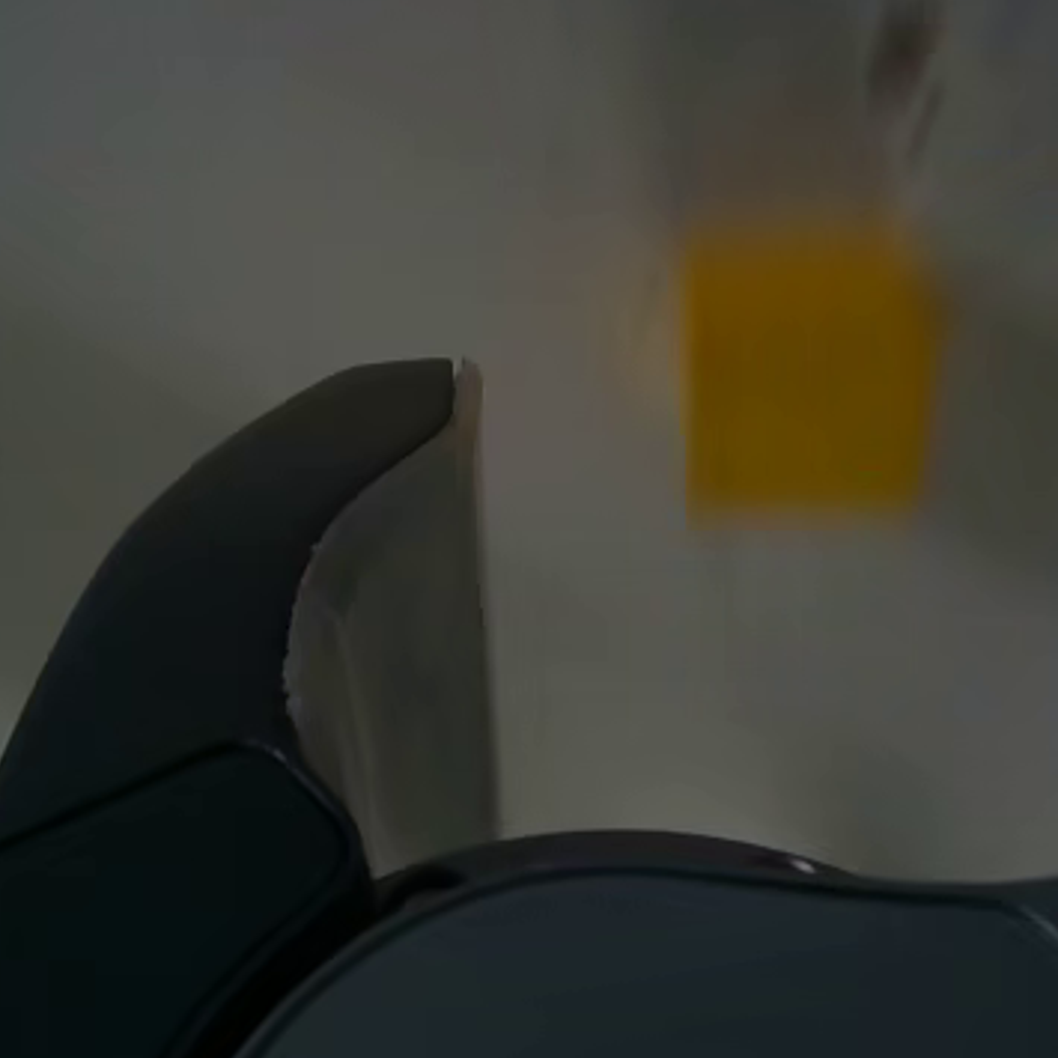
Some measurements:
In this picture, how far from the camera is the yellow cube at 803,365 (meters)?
0.196 m.
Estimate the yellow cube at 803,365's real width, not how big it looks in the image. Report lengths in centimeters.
4.3 cm.
